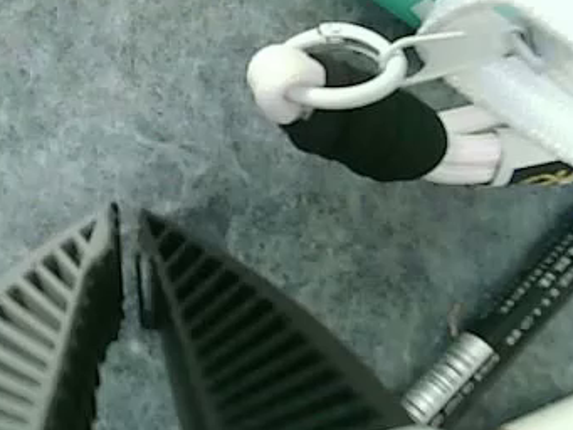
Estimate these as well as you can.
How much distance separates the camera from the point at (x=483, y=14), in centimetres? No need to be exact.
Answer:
Roughly 12 centimetres
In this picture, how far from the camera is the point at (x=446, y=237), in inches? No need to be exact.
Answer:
Roughly 7 inches
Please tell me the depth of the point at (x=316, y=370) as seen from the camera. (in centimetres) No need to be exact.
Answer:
Roughly 10 centimetres
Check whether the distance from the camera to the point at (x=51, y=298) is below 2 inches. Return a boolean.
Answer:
False
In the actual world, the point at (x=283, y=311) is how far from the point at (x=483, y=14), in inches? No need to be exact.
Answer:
Roughly 2 inches
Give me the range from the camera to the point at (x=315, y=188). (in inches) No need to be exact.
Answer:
Roughly 6 inches
